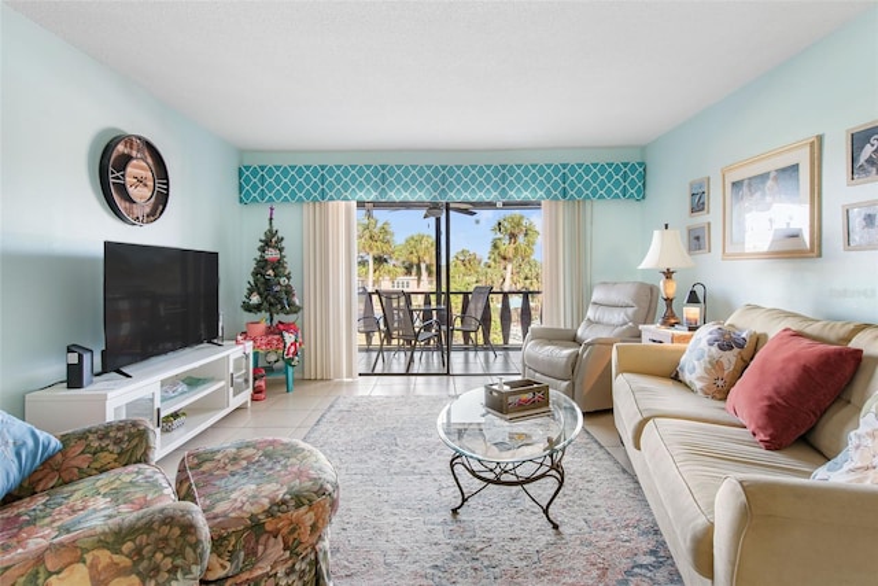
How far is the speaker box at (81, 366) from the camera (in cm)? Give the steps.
Opposite edges: (79, 345), (79, 388)
Physical span ≈ 21.6 cm
Apparent span = 388 − 345 = 43 px
Focal length ≈ 440 px
Depth = focal length × physical span ÷ apparent span = 440 × 21.6 ÷ 43 = 221.0 cm
